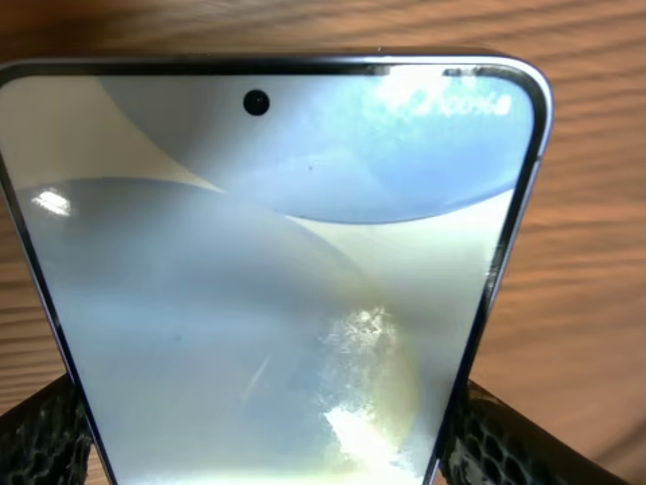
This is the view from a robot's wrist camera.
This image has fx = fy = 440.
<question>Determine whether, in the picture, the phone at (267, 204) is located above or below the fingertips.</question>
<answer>Above</answer>
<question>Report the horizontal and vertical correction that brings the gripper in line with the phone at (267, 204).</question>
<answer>Left: 0.0 centimetres, up: 4.9 centimetres</answer>
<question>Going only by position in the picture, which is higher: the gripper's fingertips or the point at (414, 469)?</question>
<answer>The gripper's fingertips</answer>
